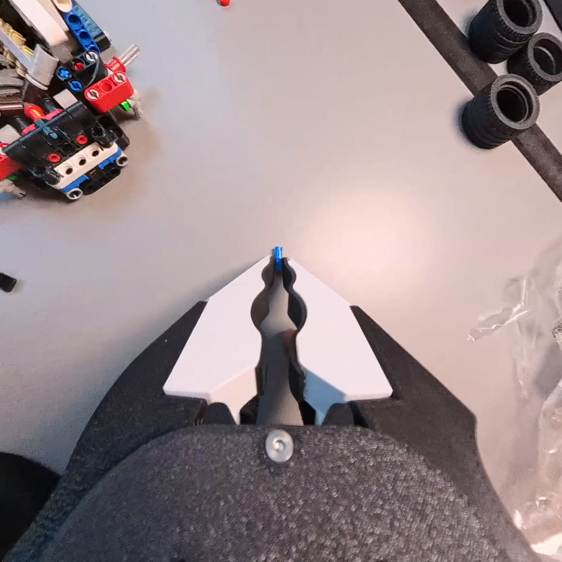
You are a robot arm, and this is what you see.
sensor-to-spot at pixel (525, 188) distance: 0.191 metres
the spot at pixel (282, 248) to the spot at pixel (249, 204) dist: 0.036 metres
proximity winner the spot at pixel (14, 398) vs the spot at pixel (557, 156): the spot at pixel (14, 398)
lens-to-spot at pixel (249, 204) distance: 0.155 metres
